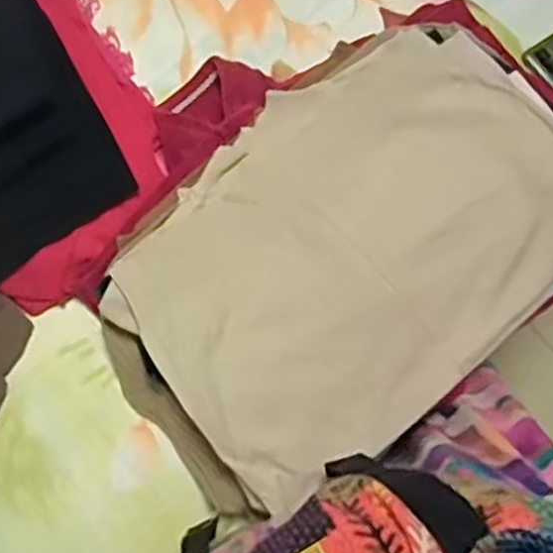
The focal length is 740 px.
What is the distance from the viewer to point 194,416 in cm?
65.4

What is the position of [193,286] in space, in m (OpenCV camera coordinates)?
(-0.076, 0.008, 0.676)

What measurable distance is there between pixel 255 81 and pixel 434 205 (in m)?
0.23

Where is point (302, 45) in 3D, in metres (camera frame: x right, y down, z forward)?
(0.029, -0.265, 0.837)

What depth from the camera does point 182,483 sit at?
744 millimetres

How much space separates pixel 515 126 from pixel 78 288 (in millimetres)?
444

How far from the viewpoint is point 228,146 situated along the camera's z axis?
70.7cm

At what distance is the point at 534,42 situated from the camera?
0.89 m

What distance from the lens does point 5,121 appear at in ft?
2.26

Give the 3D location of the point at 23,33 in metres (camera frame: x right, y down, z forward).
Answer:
(-0.251, -0.242, 0.689)

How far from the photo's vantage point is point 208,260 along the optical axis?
0.68 metres

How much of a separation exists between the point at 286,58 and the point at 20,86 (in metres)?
0.31

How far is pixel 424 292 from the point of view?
2.340 feet

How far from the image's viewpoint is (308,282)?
0.69m

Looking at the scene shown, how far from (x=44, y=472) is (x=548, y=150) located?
0.57 meters

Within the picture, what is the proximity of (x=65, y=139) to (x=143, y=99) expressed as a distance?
10.5 cm

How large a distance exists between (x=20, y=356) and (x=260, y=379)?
251 mm

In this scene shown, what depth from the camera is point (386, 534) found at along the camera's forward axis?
450 millimetres
